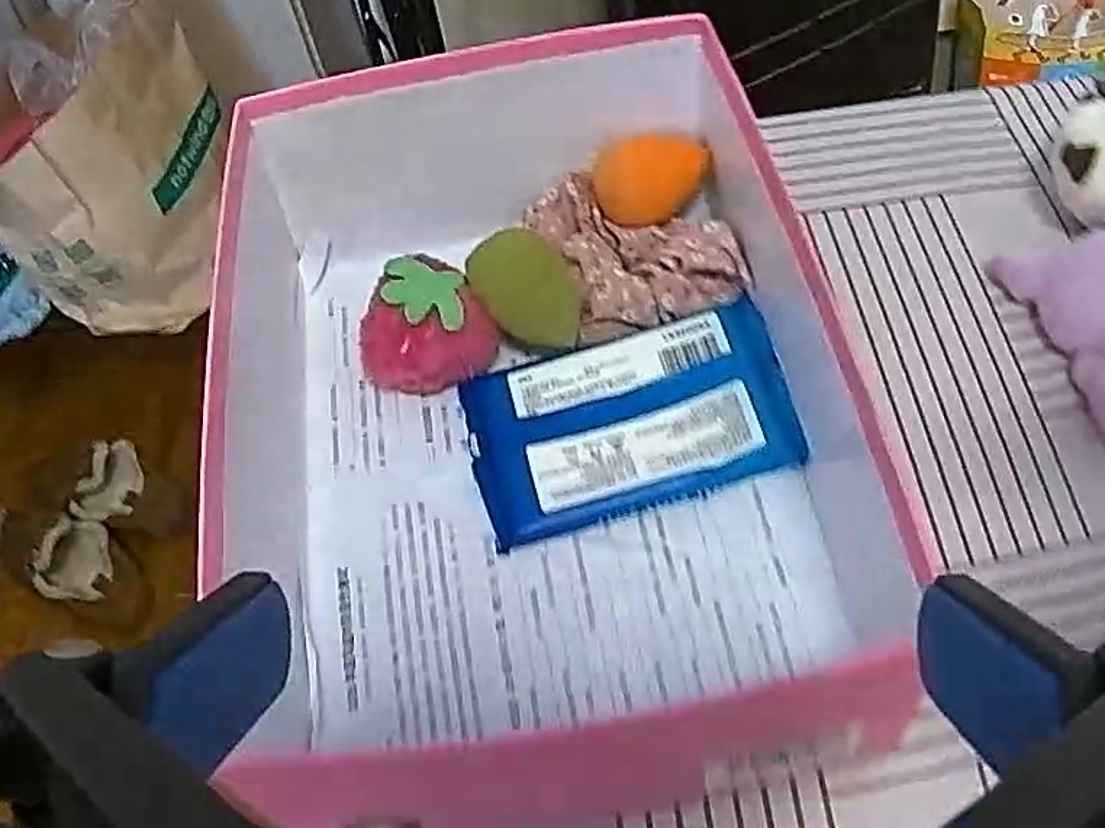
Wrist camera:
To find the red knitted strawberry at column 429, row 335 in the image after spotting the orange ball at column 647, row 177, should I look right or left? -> left
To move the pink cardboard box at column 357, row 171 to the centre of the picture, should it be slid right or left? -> right
